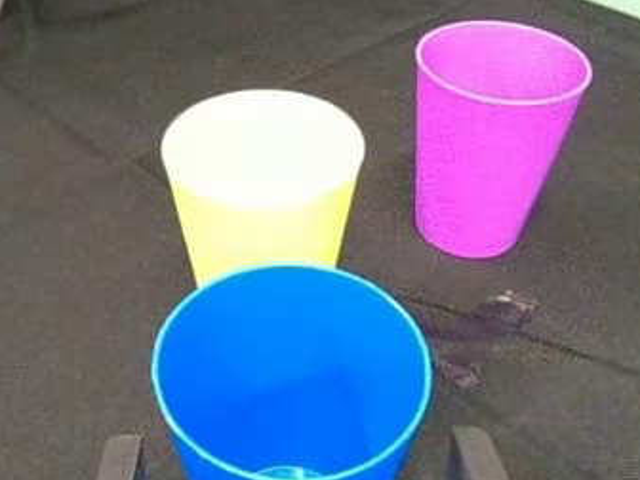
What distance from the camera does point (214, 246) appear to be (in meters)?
0.231

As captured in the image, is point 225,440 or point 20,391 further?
point 20,391

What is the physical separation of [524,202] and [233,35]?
24.2 centimetres

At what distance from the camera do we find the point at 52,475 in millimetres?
235

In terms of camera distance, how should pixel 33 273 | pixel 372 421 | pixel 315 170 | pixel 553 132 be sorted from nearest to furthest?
pixel 372 421
pixel 315 170
pixel 553 132
pixel 33 273

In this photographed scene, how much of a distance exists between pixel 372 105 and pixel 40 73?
0.193 m

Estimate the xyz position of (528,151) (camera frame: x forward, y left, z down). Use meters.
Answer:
(0.278, -0.074, -0.032)

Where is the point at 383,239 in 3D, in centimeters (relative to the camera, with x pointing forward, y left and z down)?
(32.9, -2.7, -0.1)

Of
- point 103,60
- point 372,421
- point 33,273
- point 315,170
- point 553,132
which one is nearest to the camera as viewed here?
point 372,421

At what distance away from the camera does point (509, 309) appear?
30.1 cm

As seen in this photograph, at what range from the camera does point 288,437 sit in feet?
0.759

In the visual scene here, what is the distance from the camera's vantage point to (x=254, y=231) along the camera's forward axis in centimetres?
21.9

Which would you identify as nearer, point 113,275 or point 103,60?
point 113,275

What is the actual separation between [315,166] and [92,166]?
0.505 ft

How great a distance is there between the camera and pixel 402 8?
506mm

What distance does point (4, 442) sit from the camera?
0.794ft

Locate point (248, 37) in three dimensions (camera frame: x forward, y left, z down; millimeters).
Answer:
(466, 45, -128)

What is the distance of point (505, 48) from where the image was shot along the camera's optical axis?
0.311 metres

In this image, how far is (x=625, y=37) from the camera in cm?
48.0

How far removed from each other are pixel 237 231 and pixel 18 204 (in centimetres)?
16.3

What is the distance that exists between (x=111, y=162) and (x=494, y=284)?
18.9 cm

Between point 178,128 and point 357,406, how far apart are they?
0.103 meters

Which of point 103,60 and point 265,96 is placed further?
point 103,60
